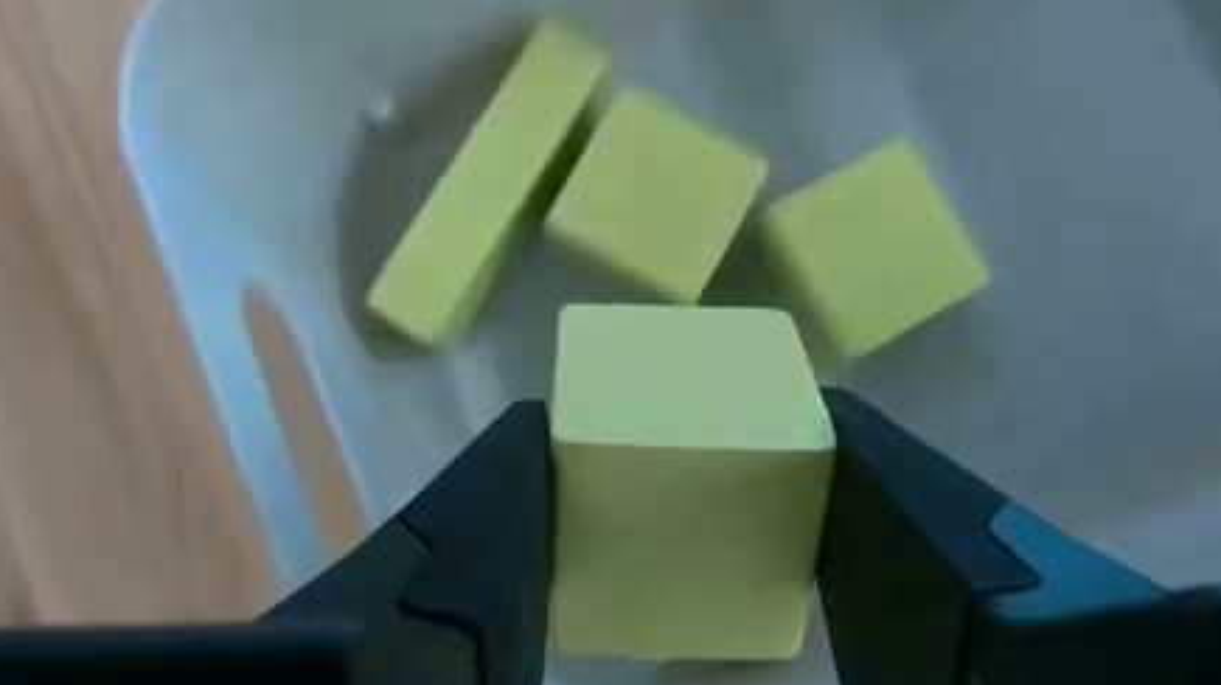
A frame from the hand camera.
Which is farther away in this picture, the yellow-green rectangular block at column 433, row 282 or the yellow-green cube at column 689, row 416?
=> That's the yellow-green rectangular block.
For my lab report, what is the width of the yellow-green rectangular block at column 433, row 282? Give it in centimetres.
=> Looks like 1.6 cm.
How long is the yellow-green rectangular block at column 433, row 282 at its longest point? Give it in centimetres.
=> It comes to about 6.2 cm.
